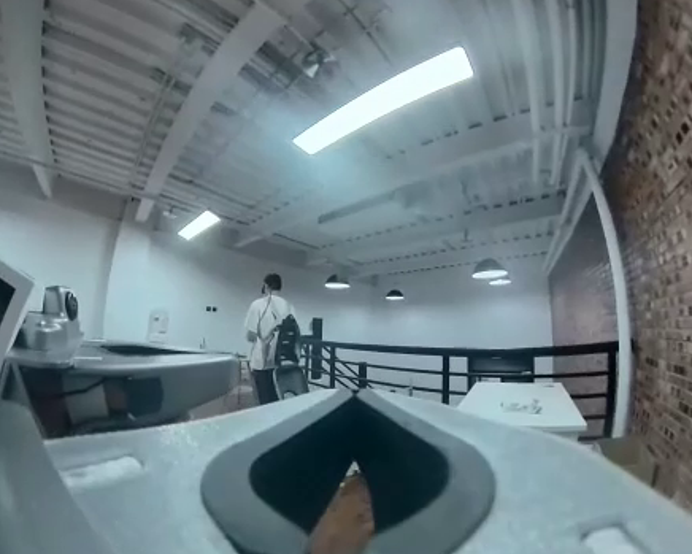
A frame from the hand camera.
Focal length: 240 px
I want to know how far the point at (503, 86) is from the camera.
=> It's about 1.38 m away.
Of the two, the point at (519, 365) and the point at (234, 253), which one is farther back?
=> the point at (519, 365)
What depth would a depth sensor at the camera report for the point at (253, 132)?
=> The depth is 2.09 m.
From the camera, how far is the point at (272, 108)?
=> It's about 1.81 m away.
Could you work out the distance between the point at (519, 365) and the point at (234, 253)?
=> My estimate is 7.80 m.
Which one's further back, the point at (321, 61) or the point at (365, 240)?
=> The point at (365, 240) sits farther back.
